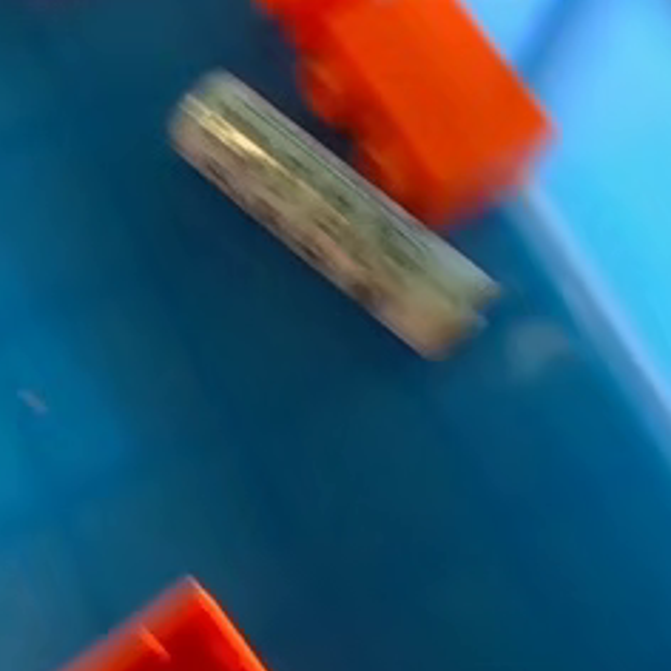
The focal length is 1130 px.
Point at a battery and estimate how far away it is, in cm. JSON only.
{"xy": [379, 257], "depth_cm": 14.3}
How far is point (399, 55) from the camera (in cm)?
15.1
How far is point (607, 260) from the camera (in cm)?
14.9
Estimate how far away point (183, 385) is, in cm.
14.7
